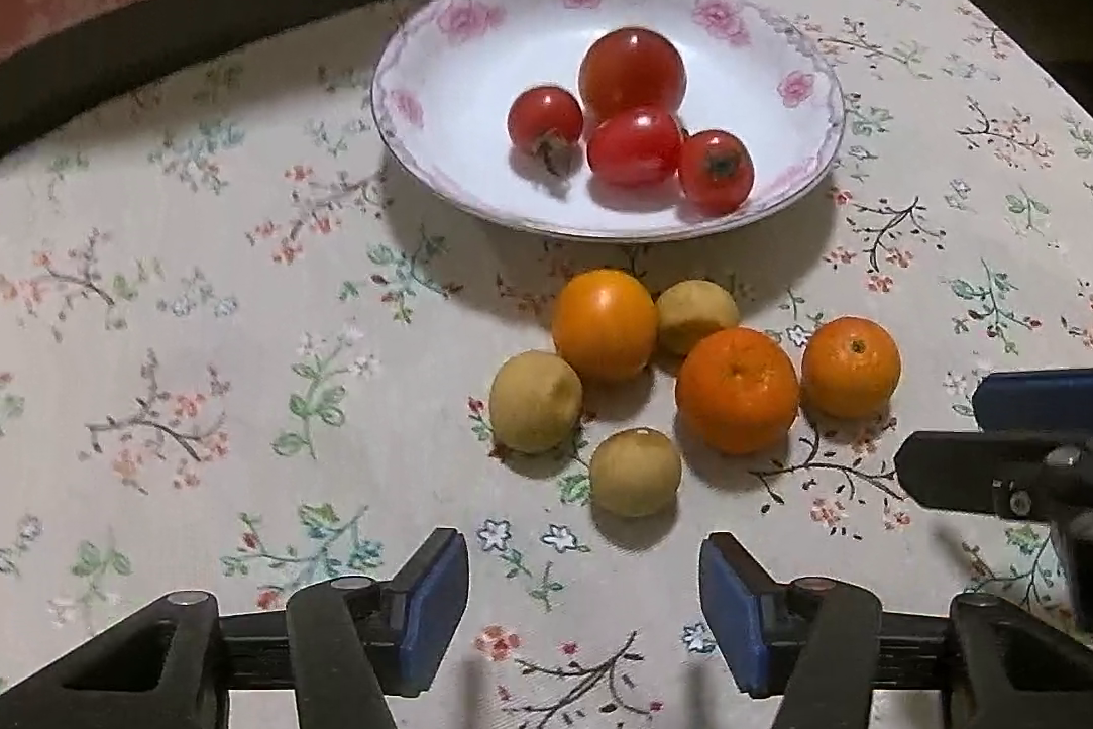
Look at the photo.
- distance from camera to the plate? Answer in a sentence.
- Seen from the camera, the plate lies at a depth of 318 mm.
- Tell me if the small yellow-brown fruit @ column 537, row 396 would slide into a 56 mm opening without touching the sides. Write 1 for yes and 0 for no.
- 1
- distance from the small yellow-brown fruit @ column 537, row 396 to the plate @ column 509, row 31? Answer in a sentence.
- A straight line from the small yellow-brown fruit @ column 537, row 396 to the plate @ column 509, row 31 would be 196 mm long.
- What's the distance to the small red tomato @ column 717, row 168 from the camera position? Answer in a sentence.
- The small red tomato @ column 717, row 168 appears at a camera distance of 242 mm.
